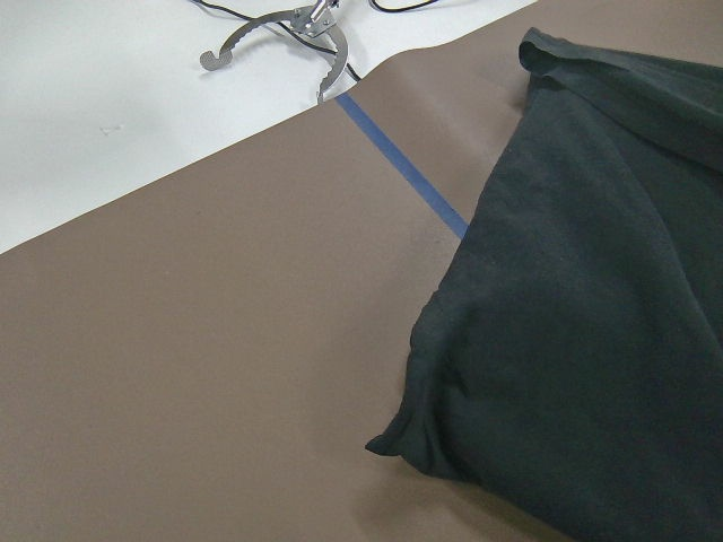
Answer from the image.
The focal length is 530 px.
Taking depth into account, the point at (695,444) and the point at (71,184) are 522mm apart.
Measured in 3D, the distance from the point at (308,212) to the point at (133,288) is 114mm.
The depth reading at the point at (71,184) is 494mm.
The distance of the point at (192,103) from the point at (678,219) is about 452mm.
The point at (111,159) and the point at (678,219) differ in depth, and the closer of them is the point at (678,219).
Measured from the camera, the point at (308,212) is 332mm away.
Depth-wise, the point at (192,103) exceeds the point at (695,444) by 302mm.
